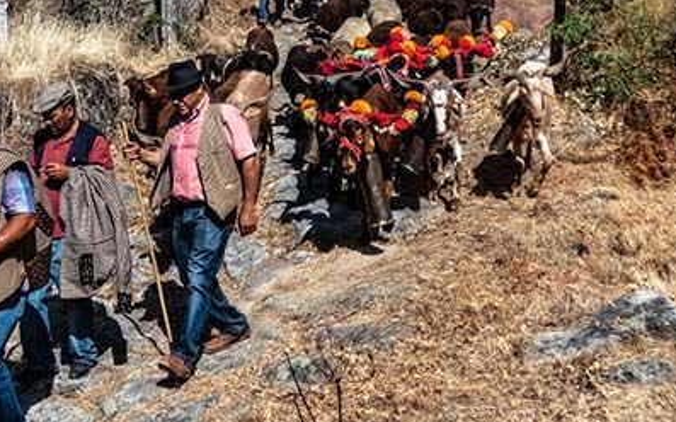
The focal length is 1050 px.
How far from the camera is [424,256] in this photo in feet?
24.9

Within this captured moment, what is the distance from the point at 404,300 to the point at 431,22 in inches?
212

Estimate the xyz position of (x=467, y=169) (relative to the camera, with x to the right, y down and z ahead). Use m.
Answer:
(1.12, -0.37, 9.36)

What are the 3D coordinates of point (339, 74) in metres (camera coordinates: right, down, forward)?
(0.01, -1.09, 8.39)

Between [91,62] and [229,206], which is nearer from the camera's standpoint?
[229,206]

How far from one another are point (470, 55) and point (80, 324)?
5.08 m

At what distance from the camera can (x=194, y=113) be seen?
5.94m

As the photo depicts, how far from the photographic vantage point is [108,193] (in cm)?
609

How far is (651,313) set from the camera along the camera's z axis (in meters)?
5.92

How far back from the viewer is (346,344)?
6.31 meters

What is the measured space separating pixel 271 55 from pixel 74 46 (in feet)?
7.10

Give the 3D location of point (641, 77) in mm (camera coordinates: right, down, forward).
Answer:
(2477, -1106, 9005)

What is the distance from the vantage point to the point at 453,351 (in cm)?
596

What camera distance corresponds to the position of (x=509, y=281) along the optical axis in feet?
21.9

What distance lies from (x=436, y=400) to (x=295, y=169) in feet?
16.9

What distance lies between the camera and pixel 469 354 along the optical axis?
5904 millimetres

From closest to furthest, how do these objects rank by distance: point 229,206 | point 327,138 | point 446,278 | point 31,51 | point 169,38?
point 229,206, point 446,278, point 327,138, point 31,51, point 169,38

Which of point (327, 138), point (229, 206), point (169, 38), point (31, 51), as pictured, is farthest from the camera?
point (169, 38)

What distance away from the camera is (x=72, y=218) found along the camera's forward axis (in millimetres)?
6033

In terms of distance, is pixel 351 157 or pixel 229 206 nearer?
pixel 229 206

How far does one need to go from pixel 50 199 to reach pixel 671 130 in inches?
193

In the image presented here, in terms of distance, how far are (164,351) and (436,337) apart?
1.85m

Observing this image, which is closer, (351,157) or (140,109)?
(351,157)
